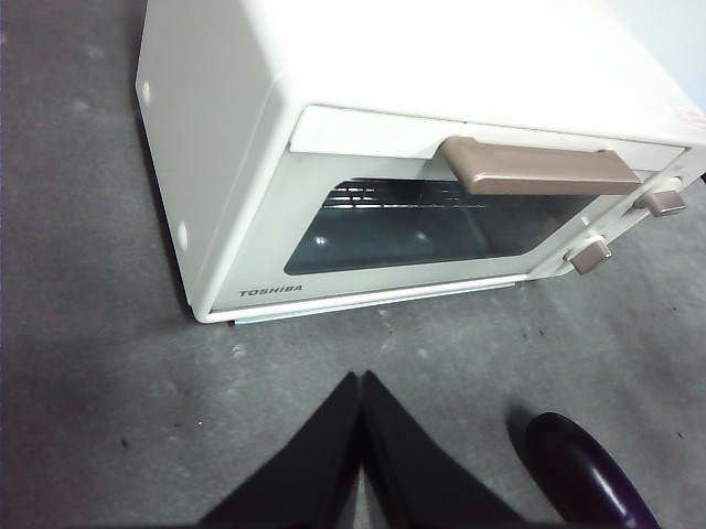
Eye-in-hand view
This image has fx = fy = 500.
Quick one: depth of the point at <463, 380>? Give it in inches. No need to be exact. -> The point at <463, 380> sits about 16 in away.
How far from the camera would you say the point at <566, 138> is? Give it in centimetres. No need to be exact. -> I'd estimate 26 cm.
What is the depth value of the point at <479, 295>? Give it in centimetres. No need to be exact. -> 47 cm.
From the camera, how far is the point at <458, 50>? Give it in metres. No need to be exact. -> Its depth is about 0.25 m.
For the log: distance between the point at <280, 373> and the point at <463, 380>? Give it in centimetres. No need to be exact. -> About 15 cm apart.
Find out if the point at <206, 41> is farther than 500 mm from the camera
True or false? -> false
